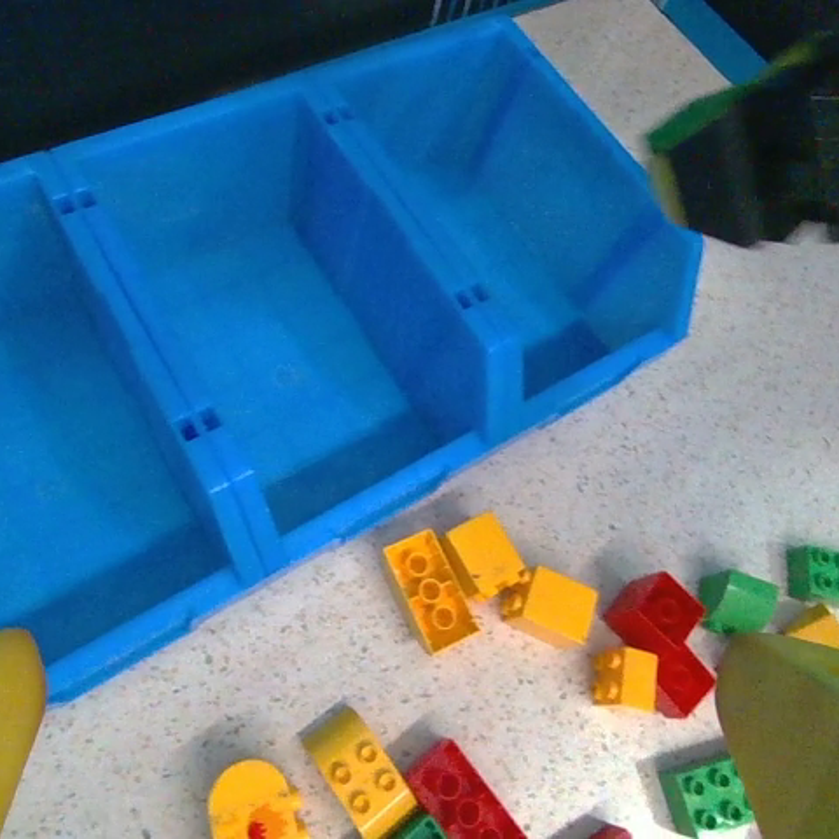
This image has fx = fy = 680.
Query: The red lego @ column 652, row 616 sits toward which compass direction, east or west, if this photo was taken with the camera level and looking south?
Result: west
Query: Which sideways error, left or right from the camera's view, does the red lego @ column 652, row 616 have when the gripper is the reference?
Result: right
